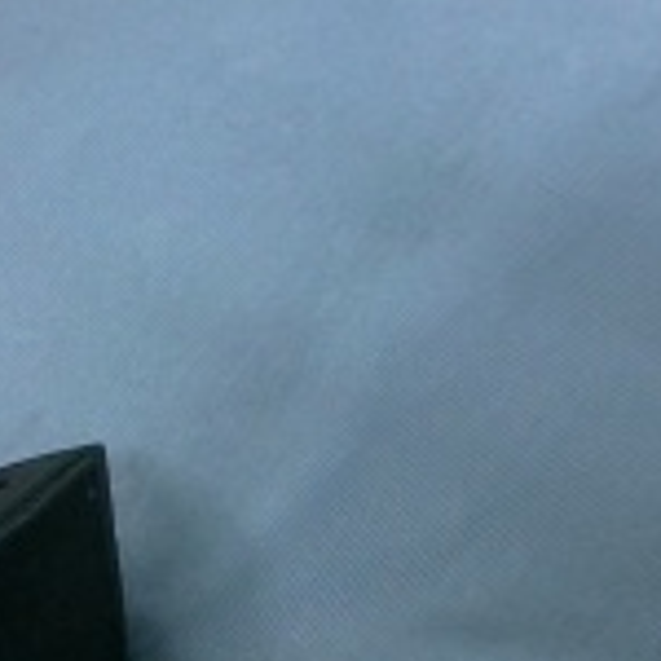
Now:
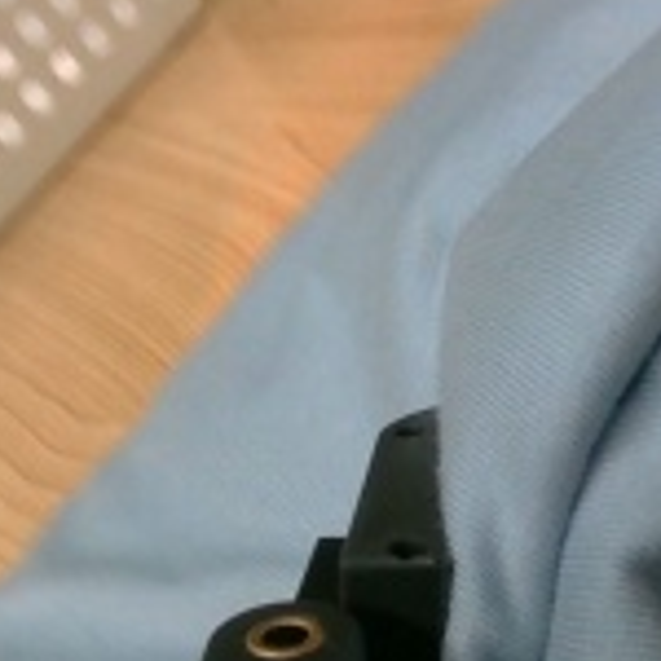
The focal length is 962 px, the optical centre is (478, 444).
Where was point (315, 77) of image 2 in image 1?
out of view
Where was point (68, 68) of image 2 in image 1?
out of view
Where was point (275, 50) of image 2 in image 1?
out of view
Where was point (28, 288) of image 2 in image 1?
out of view
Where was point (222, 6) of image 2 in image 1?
out of view
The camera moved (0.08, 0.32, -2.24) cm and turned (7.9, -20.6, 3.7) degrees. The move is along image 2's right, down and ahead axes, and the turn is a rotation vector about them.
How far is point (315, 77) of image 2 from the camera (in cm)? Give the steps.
In image 1: out of view, so can't triangulate
Estimated depth ≈ 28.3 cm
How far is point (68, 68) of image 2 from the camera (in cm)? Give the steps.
In image 1: out of view, so can't triangulate
Estimated depth ≈ 32.6 cm
